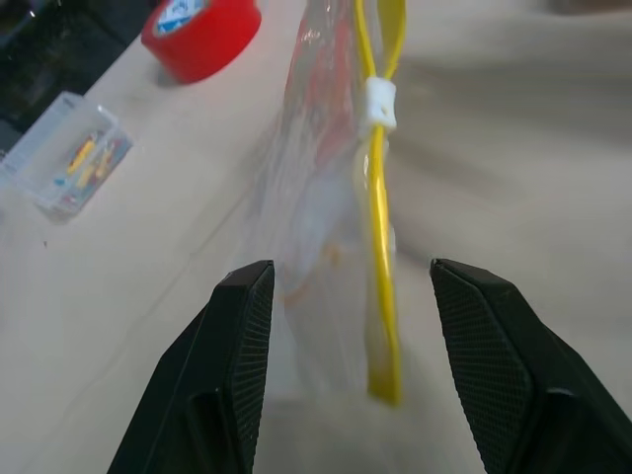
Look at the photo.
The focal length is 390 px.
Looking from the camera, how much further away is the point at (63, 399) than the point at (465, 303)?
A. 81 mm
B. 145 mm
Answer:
B.
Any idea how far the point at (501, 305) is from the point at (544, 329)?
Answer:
8 mm
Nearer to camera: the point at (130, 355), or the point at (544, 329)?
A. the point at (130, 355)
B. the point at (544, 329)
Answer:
B.
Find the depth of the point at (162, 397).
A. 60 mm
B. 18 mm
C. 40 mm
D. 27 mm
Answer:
A.
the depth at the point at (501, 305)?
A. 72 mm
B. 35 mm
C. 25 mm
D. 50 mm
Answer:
A.
